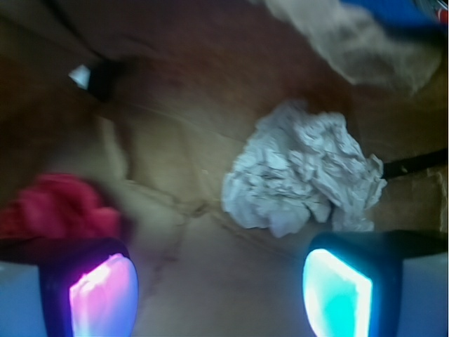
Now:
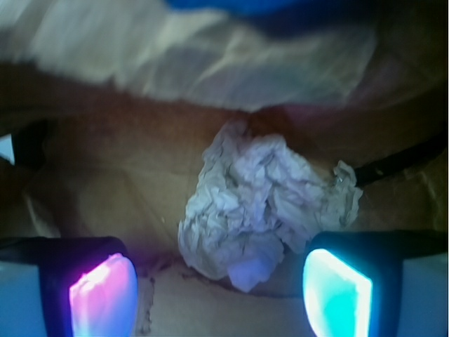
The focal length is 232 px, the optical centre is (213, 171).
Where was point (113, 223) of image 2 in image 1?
[163, 164]
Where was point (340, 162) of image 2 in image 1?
[373, 155]
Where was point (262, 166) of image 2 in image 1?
[321, 137]
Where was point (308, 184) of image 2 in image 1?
[354, 159]
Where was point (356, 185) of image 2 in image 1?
[382, 177]
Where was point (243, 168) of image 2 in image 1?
[305, 134]
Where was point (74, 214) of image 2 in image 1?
[130, 148]
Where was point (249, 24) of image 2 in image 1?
[379, 24]
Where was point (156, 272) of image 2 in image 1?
[192, 212]
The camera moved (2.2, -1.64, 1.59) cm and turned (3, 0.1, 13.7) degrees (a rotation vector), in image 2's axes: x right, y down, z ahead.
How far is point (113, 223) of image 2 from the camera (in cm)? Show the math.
In image 1: (163, 164)
Lens distortion: small
Without the rotation = (163, 164) rotated by (-3, -0.1, -13.7) degrees = (164, 188)
Disparity in x = 164 - 113 = 51 px
Pixels from centre = 164 - 213 = -49 px
Depth = (focal length * move right - pixels from centre * move ahead) / disparity = (232 * 2.2 - (-49) * 1.59) / 51 = (510.4 - (-77.91)) / 51 = 588.31 / 51 = 11.5 cm
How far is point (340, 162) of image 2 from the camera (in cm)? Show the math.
In image 1: (373, 155)
Lens distortion: too large to triangulate
Depth ≈ 9.2 cm
